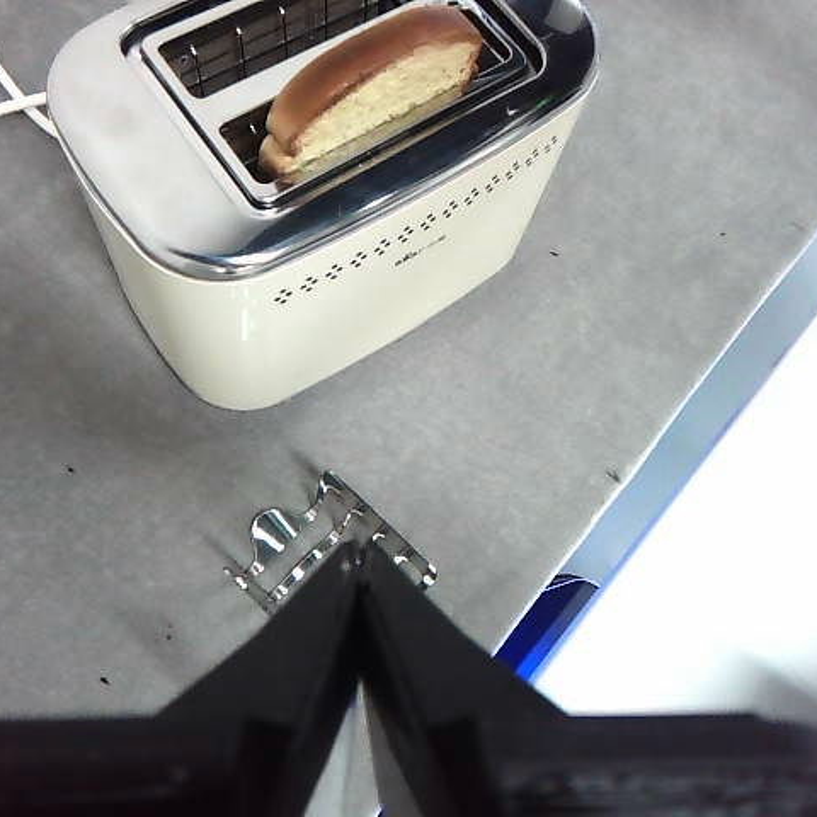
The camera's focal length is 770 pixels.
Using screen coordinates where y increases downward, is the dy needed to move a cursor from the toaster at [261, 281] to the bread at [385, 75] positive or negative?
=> negative
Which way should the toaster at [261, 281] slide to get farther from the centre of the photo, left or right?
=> left
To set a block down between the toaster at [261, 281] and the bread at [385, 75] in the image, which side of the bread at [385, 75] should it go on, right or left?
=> left
